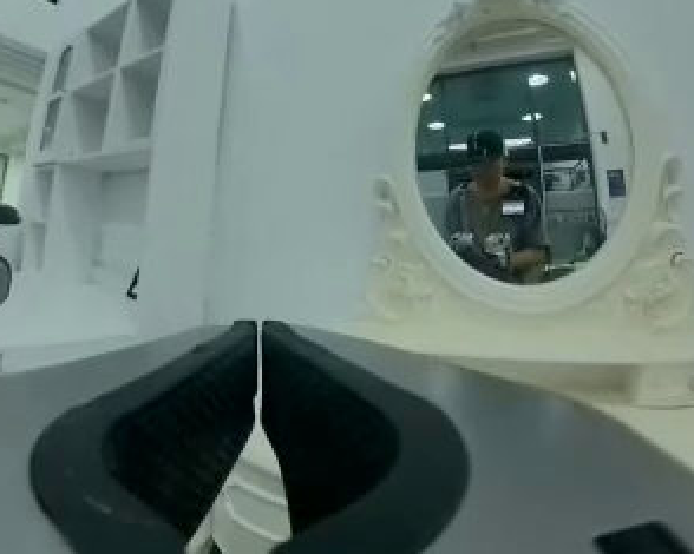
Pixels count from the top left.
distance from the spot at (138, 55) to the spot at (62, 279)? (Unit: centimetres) That's roughly 95.4 cm.
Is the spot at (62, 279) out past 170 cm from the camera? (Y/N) N
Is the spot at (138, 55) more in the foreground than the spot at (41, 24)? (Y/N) Y
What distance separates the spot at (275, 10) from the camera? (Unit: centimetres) 89.3 cm.
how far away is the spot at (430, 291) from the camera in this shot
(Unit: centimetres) The camera is 77.5 cm from the spot at (430, 291).
